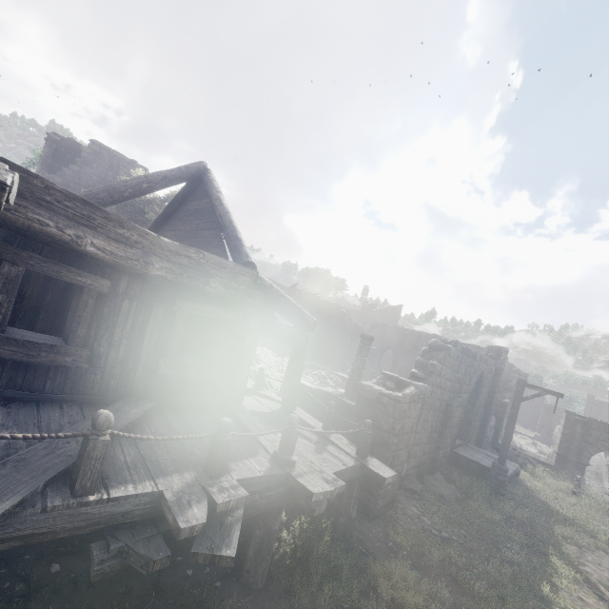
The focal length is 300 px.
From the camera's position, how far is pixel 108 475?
11.2 feet

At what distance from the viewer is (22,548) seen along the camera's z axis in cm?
429

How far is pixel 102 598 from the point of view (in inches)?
161

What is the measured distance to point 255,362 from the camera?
18.0 meters

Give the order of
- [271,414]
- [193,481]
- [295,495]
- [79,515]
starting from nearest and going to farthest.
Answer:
[79,515], [193,481], [295,495], [271,414]

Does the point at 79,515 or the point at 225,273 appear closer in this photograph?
the point at 79,515

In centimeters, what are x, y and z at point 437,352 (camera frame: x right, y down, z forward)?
(487, 176, 1116)

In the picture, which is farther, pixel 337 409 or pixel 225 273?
pixel 337 409

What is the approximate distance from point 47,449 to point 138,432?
48.8 inches

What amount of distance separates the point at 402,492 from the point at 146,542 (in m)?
8.92

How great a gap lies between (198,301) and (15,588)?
178 inches

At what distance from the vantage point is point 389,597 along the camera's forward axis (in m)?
5.41

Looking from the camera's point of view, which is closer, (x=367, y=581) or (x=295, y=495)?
(x=295, y=495)

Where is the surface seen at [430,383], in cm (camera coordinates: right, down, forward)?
(428, 270, 1034)

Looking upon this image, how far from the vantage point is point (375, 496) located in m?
7.89

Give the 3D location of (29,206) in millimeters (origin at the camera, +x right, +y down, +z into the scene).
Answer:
(-3742, -1338, 4137)

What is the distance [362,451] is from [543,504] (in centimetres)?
1247

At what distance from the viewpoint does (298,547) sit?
5902mm

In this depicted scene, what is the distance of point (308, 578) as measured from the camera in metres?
5.28

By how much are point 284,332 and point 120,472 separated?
539 cm

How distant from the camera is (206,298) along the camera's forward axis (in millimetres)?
6145

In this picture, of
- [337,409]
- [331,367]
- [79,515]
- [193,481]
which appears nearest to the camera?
[79,515]

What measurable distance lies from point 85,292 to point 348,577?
6666 millimetres
